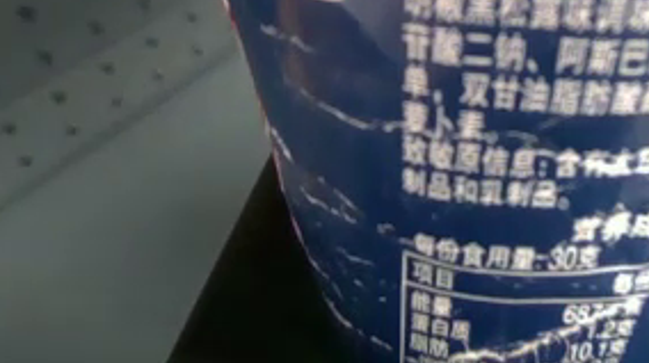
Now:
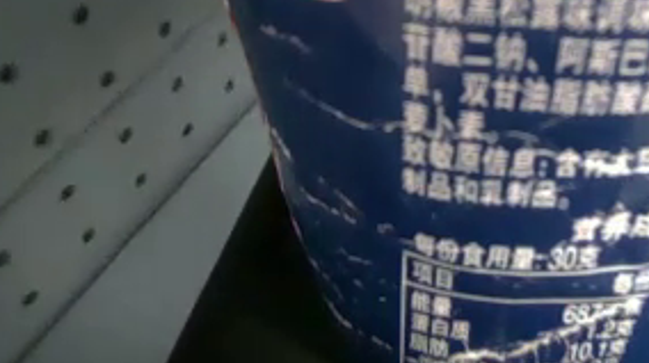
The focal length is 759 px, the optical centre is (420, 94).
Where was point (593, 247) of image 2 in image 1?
on the gripper
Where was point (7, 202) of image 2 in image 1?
[160, 8]
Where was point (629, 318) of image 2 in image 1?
on the gripper
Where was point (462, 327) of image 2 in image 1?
on the gripper
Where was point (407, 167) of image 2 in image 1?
on the gripper
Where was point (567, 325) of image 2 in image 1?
on the gripper
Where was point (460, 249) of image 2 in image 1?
on the gripper
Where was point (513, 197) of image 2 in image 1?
on the gripper
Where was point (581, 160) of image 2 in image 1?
on the gripper
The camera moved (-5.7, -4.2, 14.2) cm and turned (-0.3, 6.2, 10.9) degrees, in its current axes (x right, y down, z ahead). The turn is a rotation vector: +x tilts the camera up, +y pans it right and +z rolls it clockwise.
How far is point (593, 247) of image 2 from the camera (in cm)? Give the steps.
Same point in image 1: it moves with the camera, so can't triangulate
Depth ≈ 5.2 cm
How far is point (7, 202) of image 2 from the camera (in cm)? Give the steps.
Same point in image 1: (160, 8)
Lens distortion: small
Without the rotation = (160, 8) rotated by (0.3, -6.2, -10.9) degrees = (52, 61)
Shift in y = 61 - 202 = -141 px
Pixels from centre = 61 - 94 = -33 px
Depth = (focal length * move down - pixels from centre * move ahead) / shift = (759 * (-4.2) - (-33) * 14.2) / (-141) = (-3187.8 - (-468.6)) / (-141) = -2719.2 / (-141) = 19.3 cm
